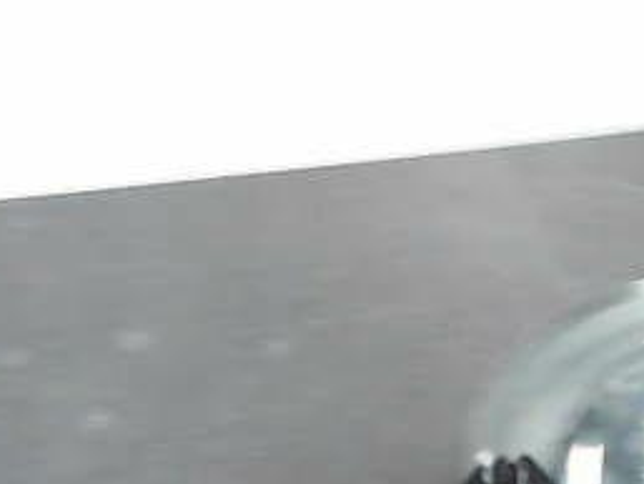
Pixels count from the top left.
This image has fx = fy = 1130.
distance camera to pixel 382,435 (centimetres): 56.7
distance camera to pixel 437,211 (centimetres): 75.9
depth to pixel 144,405 (centimetres): 60.8
range pixel 585,109 to pixel 28,119 (centimetres): 40.1
distance from camera to pixel 111,104 (centimetres): 81.3
